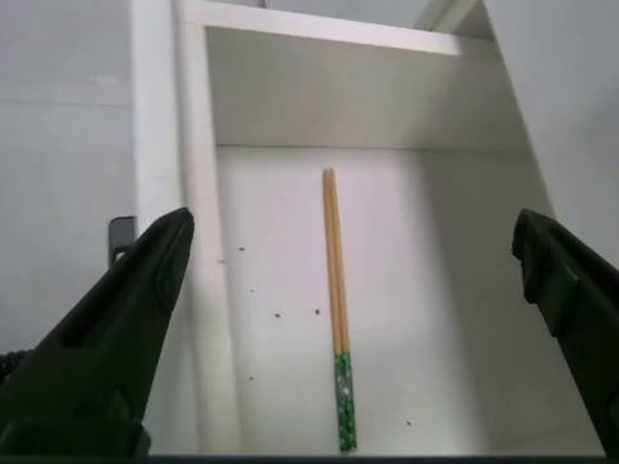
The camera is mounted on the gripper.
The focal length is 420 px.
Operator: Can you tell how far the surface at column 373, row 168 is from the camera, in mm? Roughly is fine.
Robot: 394
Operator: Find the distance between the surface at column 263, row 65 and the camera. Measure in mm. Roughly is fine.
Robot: 277
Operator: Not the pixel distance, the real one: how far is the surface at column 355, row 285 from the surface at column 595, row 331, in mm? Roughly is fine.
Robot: 273
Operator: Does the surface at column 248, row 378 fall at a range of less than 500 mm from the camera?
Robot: Yes.
